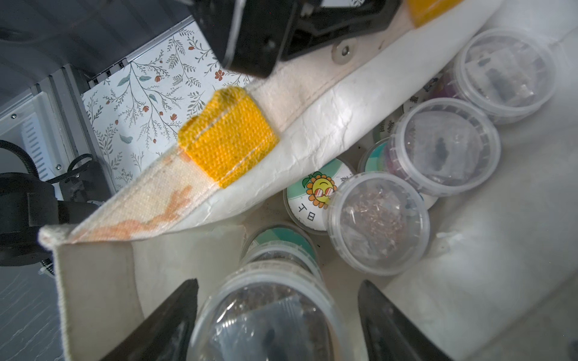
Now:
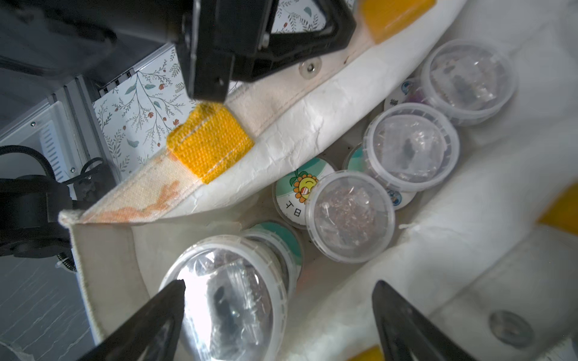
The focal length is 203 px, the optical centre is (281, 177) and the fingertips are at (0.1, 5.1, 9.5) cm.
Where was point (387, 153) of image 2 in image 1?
[418, 153]
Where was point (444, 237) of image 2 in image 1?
[492, 249]
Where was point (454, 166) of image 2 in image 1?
[495, 168]
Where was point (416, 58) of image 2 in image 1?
[454, 48]
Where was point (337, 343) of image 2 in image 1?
out of view
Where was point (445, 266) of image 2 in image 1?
[500, 282]
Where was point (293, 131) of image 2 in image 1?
[319, 125]
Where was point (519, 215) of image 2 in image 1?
out of view
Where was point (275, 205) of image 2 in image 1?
[286, 208]
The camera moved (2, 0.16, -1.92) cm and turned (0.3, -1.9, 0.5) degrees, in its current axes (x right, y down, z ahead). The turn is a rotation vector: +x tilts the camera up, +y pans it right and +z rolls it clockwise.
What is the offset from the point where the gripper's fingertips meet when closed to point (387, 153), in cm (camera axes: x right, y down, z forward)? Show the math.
Same point in image 1: (418, 153)
Lens distortion: small
Without the rotation = (418, 153) rotated by (-0.3, 1.9, -0.5) degrees = (428, 152)
Shift in x = 428 − 387 = 41 px
Pixels from centre = 428 − 281 = 147 px
Depth = (focal length × move right − pixels from centre × move ahead) ÷ shift = (203 × 2 − 147 × (-1.92)) ÷ 41 = (406 − (-282.24)) ÷ 41 = 688.24 ÷ 41 = 16.8 cm
Right of the camera = (x − centre x) × depth ÷ focal length = (387 − 281) × 16.8 ÷ 203 = 8.8 cm
Down from the camera = (y − centre y) × depth ÷ focal length = (153 − 177) × 16.8 ÷ 203 = -2.0 cm
Offset = (right, down, depth) − fingertips = (8.8, -2.0, 16.8) − (0.1, 5.1, 9.5) = (8.7, -7.1, 7.3) cm
Would closing now pinch that exact spot? no
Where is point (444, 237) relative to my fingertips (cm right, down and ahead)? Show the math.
Same point in image 1: (492, 249)
Lens distortion: small
Without the rotation = (492, 249) rotated by (-0.3, 1.9, -0.5) degrees = (508, 251)
Shift in x = 508 − 444 = 64 px
Pixels from centre = 508 − 281 = 227 px
Depth = (focal length × move right − pixels from centre × move ahead) ÷ shift = (203 × 2 − 227 × (-1.92)) ÷ 64 = (406 − (-435.84)) ÷ 64 = 841.84 ÷ 64 = 13.2 cm
Right of the camera ≈ 10.7 cm
Down from the camera ≈ 3.6 cm
Offset = (right, down, depth) − fingertips = (10.7, 3.6, 13.2) − (0.1, 5.1, 9.5) = (10.6, -1.5, 3.7) cm
Would closing now pinch that exact spot? no
